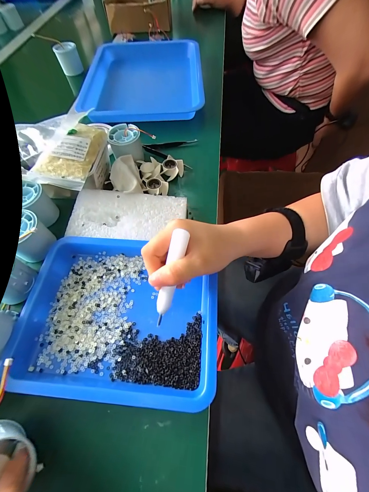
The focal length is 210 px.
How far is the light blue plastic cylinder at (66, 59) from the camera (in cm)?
55.8
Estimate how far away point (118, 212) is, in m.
0.294
